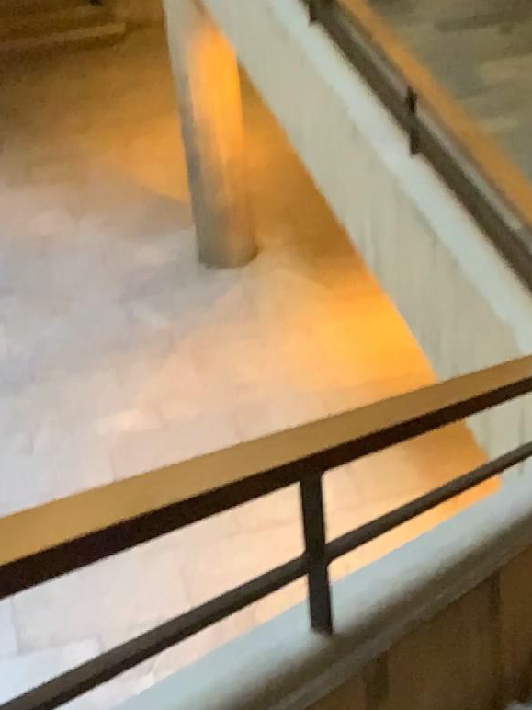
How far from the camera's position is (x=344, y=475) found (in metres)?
2.75

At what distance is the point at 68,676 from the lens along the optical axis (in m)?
2.15

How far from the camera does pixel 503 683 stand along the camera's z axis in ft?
11.5

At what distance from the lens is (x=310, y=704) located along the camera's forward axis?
8.11 ft

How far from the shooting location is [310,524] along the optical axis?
8.57ft

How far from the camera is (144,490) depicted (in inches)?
79.4
